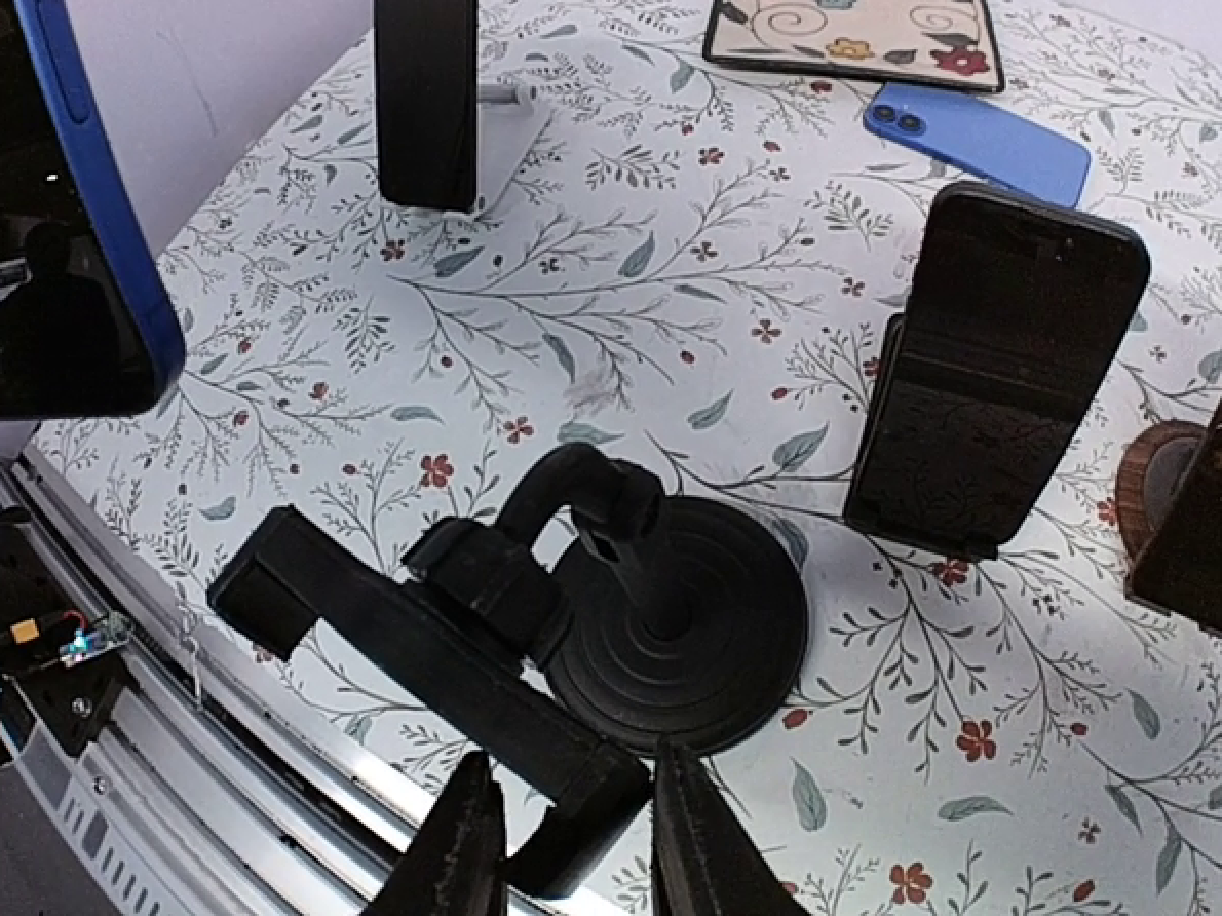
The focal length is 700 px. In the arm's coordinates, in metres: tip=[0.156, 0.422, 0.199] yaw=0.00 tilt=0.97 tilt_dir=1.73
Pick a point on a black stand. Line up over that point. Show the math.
Black stand: pixel (672, 639)
Going straight down, the gripper lands at: (577, 777)
Error right in the picture ~ -0.002 m
Error up in the picture ~ 0.056 m
Picture right, in the arm's axes = (cos(yaw), sin(yaw)) = (cos(0.00), sin(0.00)) = (1.000, 0.000)
Picture up, in the arm's axes = (-sin(yaw), cos(yaw)) = (0.000, 1.000)
Move = error right * picture right + error up * picture up = -0.002 * (1.000, 0.000) + 0.056 * (0.000, 1.000) = (-0.002, 0.056) m
New position = tip + move = (0.156, 0.422) + (-0.002, 0.056) = (0.154, 0.478) m
Length of the move = sqrt((-0.002)**2 + 0.056**2) = 0.056 m
Lined up before the move (within 0.02 m)? 0.056 >= 0.02, so no
